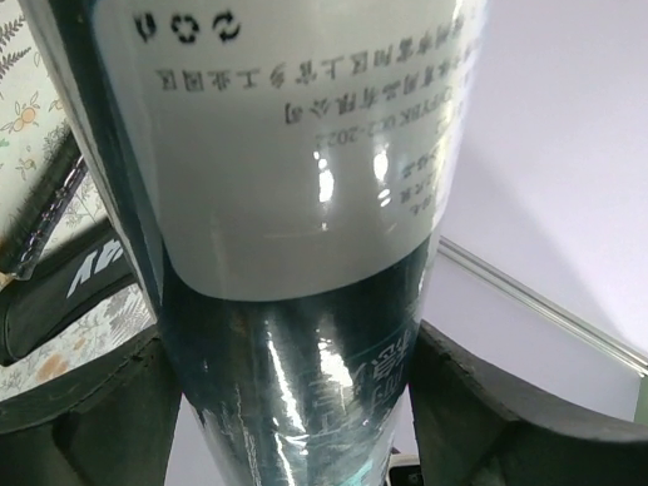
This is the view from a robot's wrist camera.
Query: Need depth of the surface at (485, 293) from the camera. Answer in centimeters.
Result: 108.8 centimeters
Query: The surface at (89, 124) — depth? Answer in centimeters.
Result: 6.9 centimeters
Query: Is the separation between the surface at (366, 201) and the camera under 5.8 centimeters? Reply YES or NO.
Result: NO
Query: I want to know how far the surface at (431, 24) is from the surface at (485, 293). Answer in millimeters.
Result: 1090 millimeters
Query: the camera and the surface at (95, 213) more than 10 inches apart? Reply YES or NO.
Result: YES
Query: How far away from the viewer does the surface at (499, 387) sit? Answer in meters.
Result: 0.088 meters
